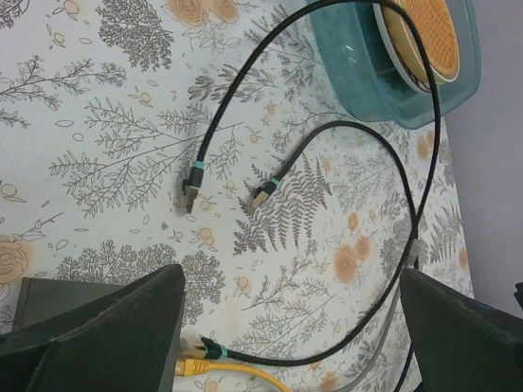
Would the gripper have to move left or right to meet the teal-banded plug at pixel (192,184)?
Left

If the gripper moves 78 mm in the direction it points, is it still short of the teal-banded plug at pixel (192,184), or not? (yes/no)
Yes

